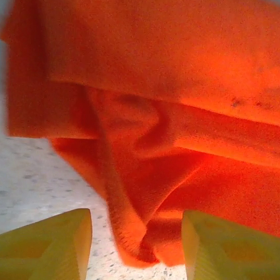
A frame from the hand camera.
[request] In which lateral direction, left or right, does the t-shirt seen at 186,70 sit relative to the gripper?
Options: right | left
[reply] right
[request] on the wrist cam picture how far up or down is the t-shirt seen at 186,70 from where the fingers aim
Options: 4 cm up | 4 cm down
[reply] 4 cm up
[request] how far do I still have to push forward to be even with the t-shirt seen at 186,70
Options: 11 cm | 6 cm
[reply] 6 cm
